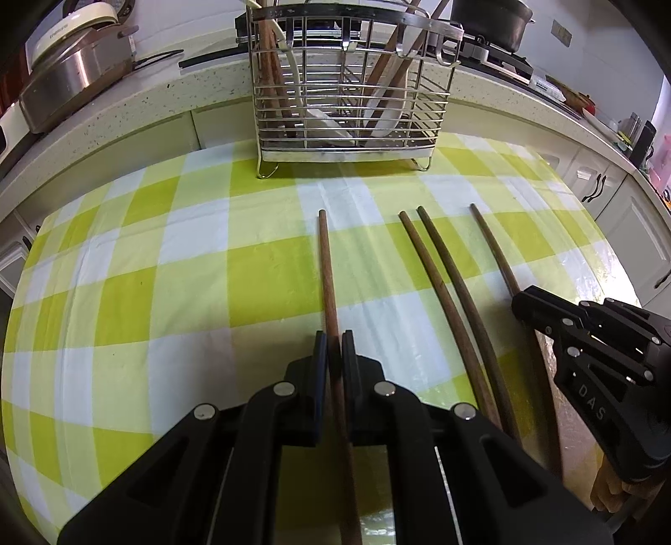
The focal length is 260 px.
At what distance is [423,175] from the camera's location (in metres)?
0.226

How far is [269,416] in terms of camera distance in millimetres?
63

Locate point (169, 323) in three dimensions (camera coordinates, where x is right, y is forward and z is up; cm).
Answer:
(-10.2, 13.5, -2.9)

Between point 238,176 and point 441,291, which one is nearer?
point 441,291

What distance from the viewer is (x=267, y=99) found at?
15.6 cm

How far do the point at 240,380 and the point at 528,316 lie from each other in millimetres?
175

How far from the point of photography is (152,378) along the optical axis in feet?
0.378

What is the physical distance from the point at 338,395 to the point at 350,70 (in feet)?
0.859

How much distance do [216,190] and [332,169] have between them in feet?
0.347

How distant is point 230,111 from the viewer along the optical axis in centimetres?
21.5

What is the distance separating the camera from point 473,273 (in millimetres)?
166

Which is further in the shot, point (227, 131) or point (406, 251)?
point (227, 131)

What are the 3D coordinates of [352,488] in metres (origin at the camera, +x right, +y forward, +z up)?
(0.009, 0.093, -0.102)

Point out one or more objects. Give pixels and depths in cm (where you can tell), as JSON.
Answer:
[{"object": "rack", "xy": [348, 84]}, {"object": "checked cloth", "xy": [168, 268], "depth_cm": 15.6}]

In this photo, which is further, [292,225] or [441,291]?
[292,225]

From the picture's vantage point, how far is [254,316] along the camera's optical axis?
0.142 metres

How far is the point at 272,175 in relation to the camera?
0.700ft

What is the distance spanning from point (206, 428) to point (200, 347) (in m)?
0.084
